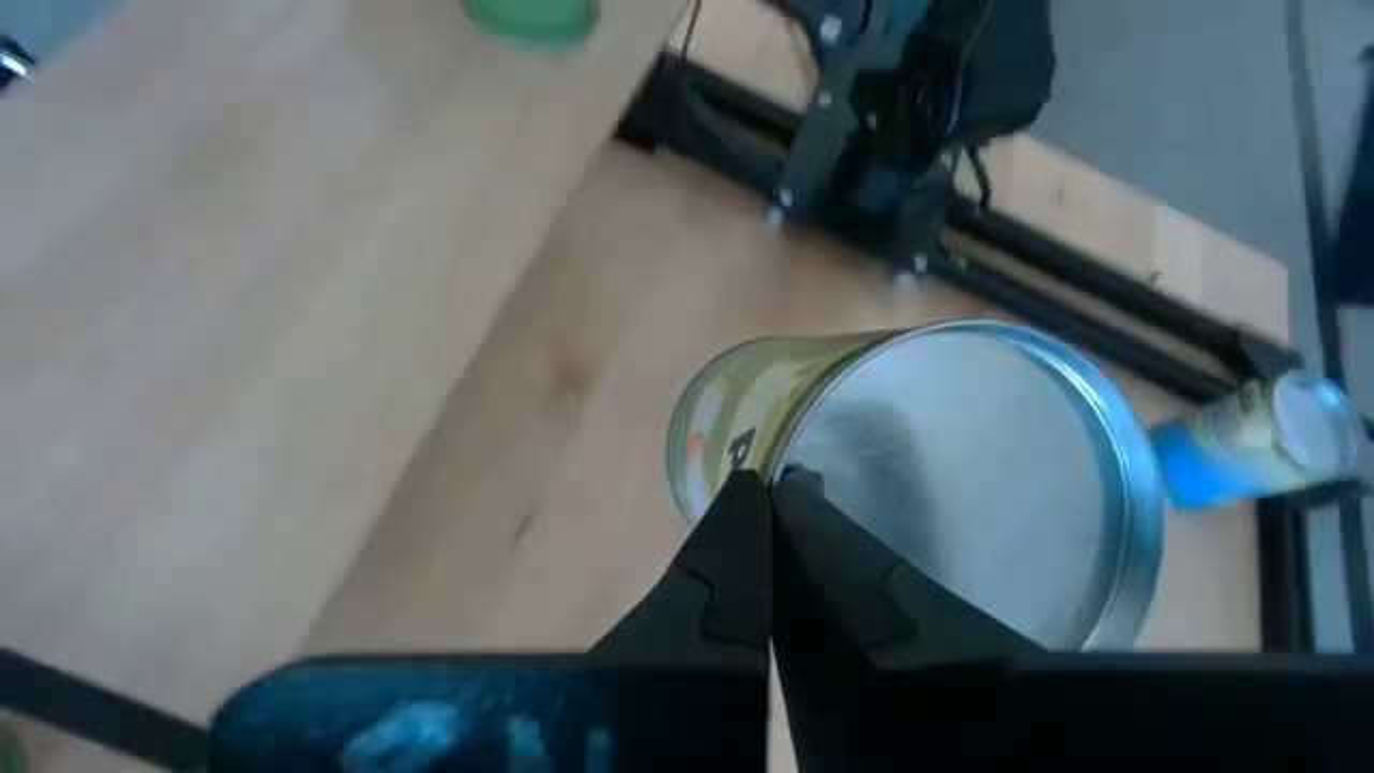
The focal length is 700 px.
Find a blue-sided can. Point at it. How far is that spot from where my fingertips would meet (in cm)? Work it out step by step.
Where the fingertips would meet: pixel (752, 501), depth: about 10.9 cm
Blue-sided can: pixel (1267, 443), depth: about 42.1 cm
Ahead = object depth - fingertip depth = 42.1 - 10.9 = 31.2 cm
Right of the fingertips: about 34.6 cm
Down from the fingertips: about 1.8 cm
Distance = sqrt(ahead^2 + right^2 + down^2) = sqrt(31.2^2 + 34.6^2 + 1.8^2) = 46.6 cm
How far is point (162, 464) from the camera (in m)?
0.220
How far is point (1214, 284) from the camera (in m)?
0.597
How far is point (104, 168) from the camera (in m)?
0.251
